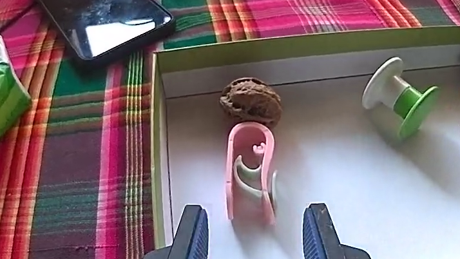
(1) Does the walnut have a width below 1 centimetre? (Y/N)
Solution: N
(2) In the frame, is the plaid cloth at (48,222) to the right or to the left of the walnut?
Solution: Left
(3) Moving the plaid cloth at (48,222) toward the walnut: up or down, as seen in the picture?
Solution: Up
